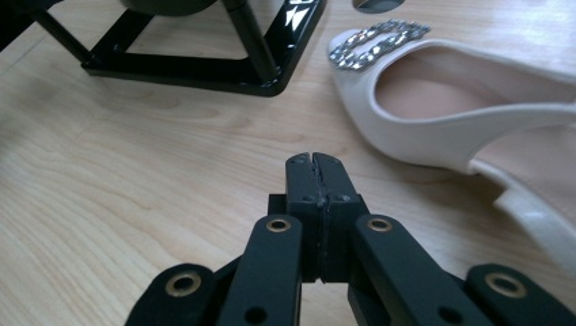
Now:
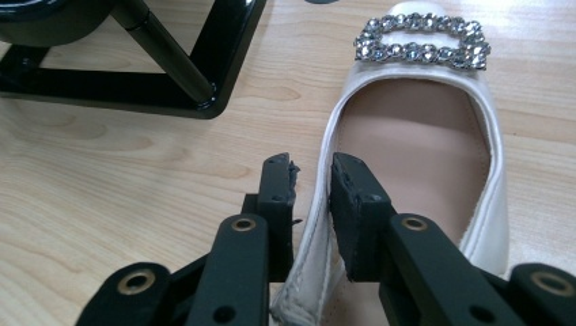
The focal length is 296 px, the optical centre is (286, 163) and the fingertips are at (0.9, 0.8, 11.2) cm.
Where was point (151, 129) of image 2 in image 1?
[219, 103]
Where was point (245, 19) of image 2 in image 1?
[306, 22]
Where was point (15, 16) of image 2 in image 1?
out of view
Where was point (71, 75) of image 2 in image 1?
[154, 58]
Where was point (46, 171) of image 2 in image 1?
[126, 132]
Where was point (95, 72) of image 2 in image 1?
[175, 57]
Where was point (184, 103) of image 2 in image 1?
[249, 83]
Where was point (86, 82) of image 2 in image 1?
[167, 64]
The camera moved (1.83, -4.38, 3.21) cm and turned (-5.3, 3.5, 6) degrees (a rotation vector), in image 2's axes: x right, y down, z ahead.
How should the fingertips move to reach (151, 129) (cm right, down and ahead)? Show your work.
In image 1: (219, 103)
Lens distortion: small
With the camera's turn undone = (219, 103) rotated by (5.3, -3.5, -6) degrees = (190, 81)
Disparity in y = 81 - 129 = -48 px
Pixels from centre = 81 - 163 = -82 px
Depth = (focal length * move down - pixels from centre * move ahead) / disparity = (296 * (-4.38) - (-82) * 3.21) / (-48) = (-1296.48 - (-263.22)) / (-48) = -1033.26 / (-48) = 21.5 cm
Right of the camera = (x - centre x) * depth / focal length = (151 - 286) * 21.5 / 296 = -9.8 cm
Down from the camera = (y - centre y) * depth / focal length = (129 - 163) * 21.5 / 296 = -2.5 cm
From the fingertips = (right, down, depth) - fingertips = (-9.8, -2.5, 21.5) - (0.9, 0.8, 11.2) = (-10.7, -3.3, 10.3) cm
Would the fingertips close on that exact spot? no
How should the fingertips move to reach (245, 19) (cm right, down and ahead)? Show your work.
In image 1: (306, 22)
Lens distortion: small
With the camera's turn undone = (306, 22) rotated by (5.3, -3.5, -6) degrees = (271, -14)
Disparity in y = -14 - 19 = -33 px
Pixels from centre = -14 - 163 = -177 px
Depth = (focal length * move down - pixels from centre * move ahead) / disparity = (296 * (-4.38) - (-177) * 3.21) / (-33) = (-1296.48 - (-568.17)) / (-33) = -728.31 / (-33) = 22.1 cm
Right of the camera = (x - centre x) * depth / focal length = (245 - 286) * 22.1 / 296 = -3.1 cm
Down from the camera = (y - centre y) * depth / focal length = (19 - 163) * 22.1 / 296 = -10.8 cm
From the fingertips = (right, down, depth) - fingertips = (-3.1, -10.8, 22.1) - (0.9, 0.8, 11.2) = (-4.0, -11.6, 10.9) cm
Would the fingertips close on that exact spot? no
